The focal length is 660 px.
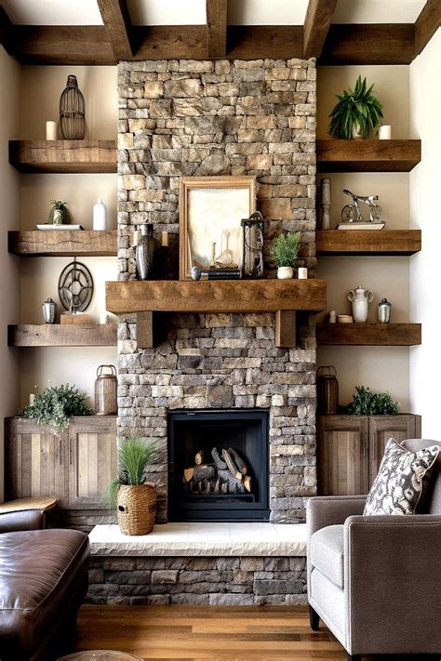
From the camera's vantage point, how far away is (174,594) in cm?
388

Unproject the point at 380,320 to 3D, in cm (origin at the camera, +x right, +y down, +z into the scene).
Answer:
(112, -7, 461)

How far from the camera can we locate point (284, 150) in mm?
4363

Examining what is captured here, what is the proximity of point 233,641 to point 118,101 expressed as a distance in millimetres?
3340

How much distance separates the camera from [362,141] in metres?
4.48

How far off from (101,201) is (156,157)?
0.58m

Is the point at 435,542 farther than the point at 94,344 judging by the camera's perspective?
No

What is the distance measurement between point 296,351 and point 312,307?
39 centimetres

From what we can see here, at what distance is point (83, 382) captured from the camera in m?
4.73

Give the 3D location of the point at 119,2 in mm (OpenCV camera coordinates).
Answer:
(-582, -1894, 3820)

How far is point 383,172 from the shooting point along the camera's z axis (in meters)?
4.77

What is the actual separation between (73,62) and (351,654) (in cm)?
404

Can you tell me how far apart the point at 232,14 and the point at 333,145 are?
1.06m

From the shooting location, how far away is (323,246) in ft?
14.7

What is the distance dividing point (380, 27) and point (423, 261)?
1.61 metres

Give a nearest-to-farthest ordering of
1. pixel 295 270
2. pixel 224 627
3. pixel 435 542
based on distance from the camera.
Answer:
pixel 435 542 → pixel 224 627 → pixel 295 270

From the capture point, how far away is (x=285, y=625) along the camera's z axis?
11.6ft

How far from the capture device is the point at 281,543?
3.86 meters

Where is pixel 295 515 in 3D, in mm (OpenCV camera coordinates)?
(482, 1192, 4266)

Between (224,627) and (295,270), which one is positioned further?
(295,270)

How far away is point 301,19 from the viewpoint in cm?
429

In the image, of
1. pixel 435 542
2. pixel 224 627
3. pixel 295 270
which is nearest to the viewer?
pixel 435 542

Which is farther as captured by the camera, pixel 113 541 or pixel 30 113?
pixel 30 113
